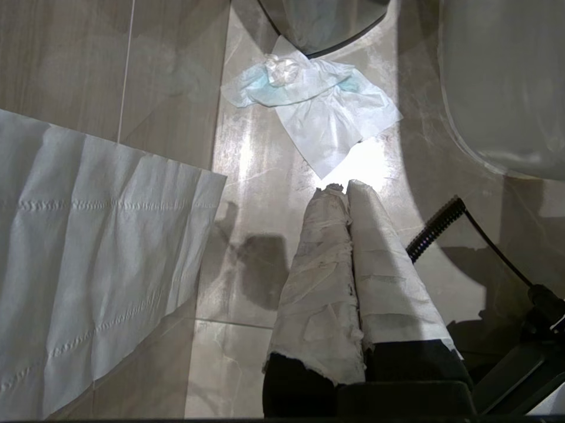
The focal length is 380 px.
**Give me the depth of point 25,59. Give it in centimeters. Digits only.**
25.2

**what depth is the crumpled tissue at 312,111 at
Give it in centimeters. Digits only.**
62.1

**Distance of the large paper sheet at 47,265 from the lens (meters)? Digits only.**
0.140

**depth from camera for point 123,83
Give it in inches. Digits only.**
14.5

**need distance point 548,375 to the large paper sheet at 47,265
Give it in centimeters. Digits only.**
44.0

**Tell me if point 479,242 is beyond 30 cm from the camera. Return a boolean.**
True

